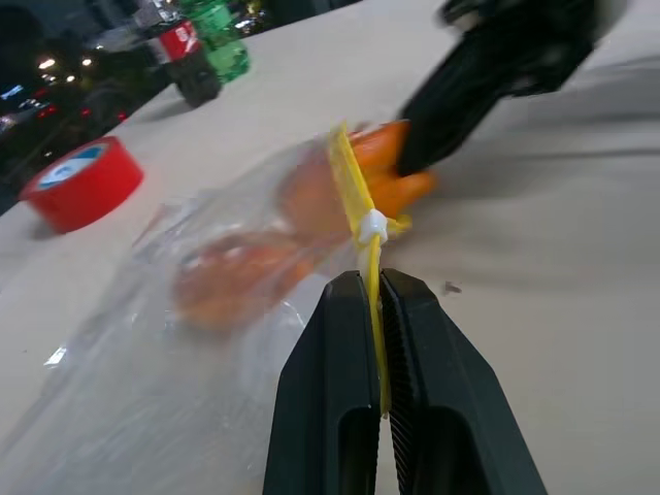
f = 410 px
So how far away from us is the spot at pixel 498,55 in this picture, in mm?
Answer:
163
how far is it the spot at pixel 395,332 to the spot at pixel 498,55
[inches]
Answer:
5.5
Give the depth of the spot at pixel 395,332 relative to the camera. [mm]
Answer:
75
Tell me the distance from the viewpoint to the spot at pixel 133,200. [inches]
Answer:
15.7
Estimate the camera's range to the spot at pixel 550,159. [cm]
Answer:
20.3
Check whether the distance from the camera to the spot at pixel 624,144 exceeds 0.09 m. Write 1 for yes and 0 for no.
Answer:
1
